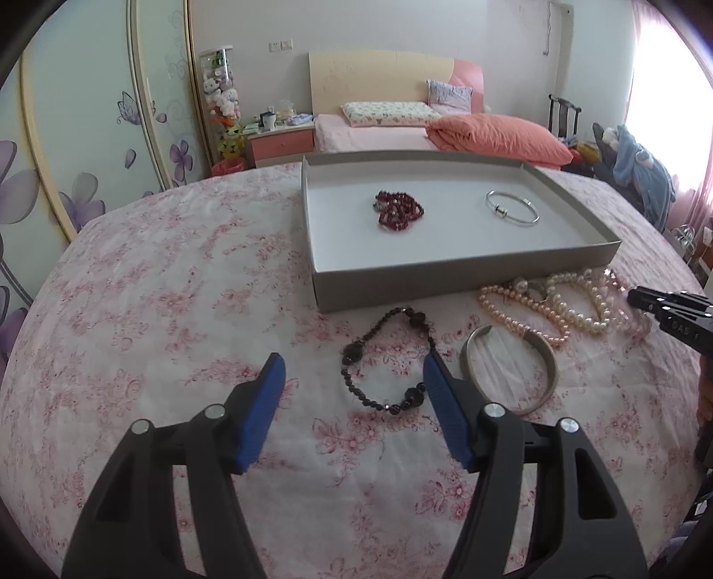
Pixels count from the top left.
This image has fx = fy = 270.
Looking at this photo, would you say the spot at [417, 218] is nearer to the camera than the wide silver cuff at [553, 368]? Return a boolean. False
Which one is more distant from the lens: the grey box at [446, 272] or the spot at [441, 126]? The spot at [441, 126]
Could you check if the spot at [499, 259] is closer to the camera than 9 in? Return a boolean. True
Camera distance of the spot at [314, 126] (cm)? 161.2 cm
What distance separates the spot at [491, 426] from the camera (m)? 0.066 m
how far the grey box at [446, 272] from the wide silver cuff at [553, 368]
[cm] 9.7 cm
